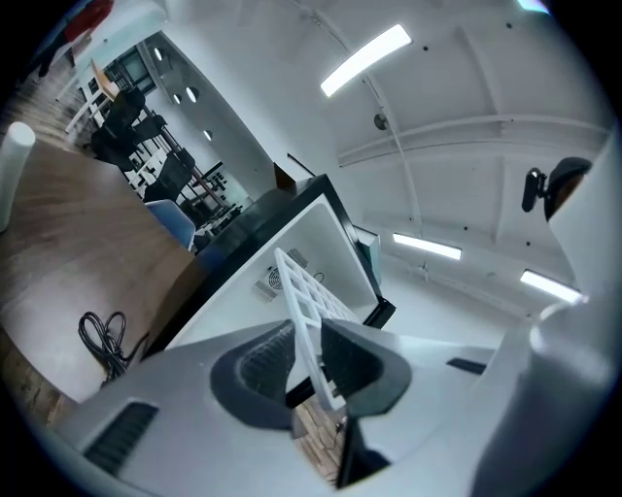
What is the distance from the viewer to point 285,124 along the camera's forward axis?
2175 mm

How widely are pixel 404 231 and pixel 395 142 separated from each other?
1.799 metres

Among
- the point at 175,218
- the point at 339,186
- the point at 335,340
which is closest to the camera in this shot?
the point at 335,340

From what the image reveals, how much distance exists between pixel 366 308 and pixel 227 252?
405 mm

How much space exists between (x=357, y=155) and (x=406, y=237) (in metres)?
1.767

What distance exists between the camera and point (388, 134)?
1763 millimetres

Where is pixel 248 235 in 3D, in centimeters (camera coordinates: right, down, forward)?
(-7.9, -1.5, 18.2)

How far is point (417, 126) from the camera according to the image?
1.399 meters

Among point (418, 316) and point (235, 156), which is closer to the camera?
point (418, 316)

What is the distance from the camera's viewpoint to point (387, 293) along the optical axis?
322.5 cm

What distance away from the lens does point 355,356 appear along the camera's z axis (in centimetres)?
6.9

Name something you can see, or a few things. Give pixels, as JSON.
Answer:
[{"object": "coiled black cable", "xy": [105, 340]}]

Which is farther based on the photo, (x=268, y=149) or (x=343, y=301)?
(x=268, y=149)

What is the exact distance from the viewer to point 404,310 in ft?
9.105

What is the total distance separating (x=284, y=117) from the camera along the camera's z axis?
2.115 meters

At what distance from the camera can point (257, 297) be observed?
426mm

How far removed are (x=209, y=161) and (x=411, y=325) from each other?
21.325 feet

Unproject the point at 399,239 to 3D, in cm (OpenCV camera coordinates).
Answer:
(164.6, -14.5, 242.9)
